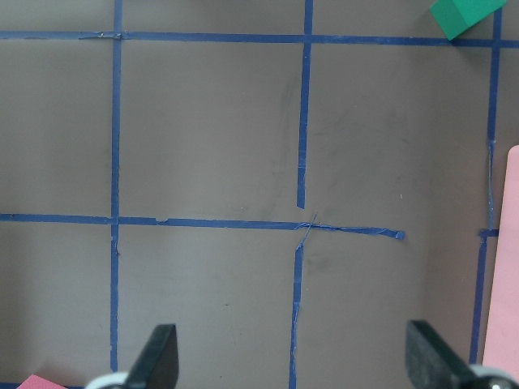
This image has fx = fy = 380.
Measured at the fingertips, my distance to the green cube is 0.43 meters.
